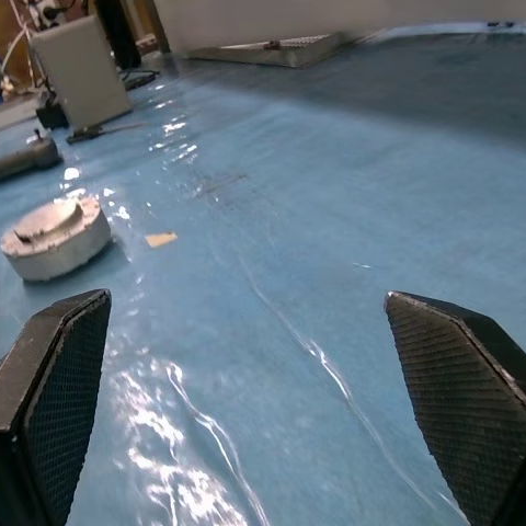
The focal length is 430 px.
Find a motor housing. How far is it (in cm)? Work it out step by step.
Pixel: (56, 237)
Endpoints: (10, 263), (103, 213)
Apparent span = √((103 - 10)² + (263 - 213)²) = 106 px
True span ≈ 8.3 cm
Depth = focal length × true span / apparent span = 430 × 8.3 / 106 = 33.7 cm
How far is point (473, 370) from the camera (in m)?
0.071
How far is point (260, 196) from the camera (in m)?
0.362
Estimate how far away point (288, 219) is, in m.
0.318
